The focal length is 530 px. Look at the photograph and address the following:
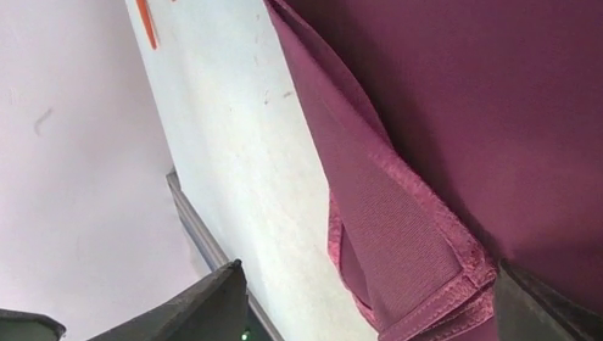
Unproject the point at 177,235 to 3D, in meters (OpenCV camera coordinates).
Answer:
(-0.182, 0.099, 0.812)

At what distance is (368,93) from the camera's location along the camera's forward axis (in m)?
0.169

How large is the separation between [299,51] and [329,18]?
0.015 meters

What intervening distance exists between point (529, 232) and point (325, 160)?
87mm

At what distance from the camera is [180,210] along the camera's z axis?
2.408 ft

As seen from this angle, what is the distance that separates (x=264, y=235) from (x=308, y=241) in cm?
9.1

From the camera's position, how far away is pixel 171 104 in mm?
530

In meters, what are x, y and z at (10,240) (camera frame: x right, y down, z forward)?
(-0.358, 0.089, 0.700)

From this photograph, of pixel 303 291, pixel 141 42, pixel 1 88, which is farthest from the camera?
pixel 1 88

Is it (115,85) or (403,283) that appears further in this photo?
(115,85)

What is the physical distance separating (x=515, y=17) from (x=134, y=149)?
2.190 ft

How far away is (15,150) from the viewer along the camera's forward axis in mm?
658

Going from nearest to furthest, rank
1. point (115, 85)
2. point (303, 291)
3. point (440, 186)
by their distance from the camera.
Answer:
point (440, 186)
point (303, 291)
point (115, 85)

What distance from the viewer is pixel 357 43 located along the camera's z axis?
16.6 cm

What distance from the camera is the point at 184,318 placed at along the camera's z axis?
0.340ft

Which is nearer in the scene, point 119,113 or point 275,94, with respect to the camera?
point 275,94

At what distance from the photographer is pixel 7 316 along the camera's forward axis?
253 mm

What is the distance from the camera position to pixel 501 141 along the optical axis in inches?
4.89

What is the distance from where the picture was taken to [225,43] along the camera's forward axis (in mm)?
310

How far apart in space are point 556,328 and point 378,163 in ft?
0.276

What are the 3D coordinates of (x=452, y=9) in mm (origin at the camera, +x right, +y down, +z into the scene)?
(37, -39, 126)

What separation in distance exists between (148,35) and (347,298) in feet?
1.032
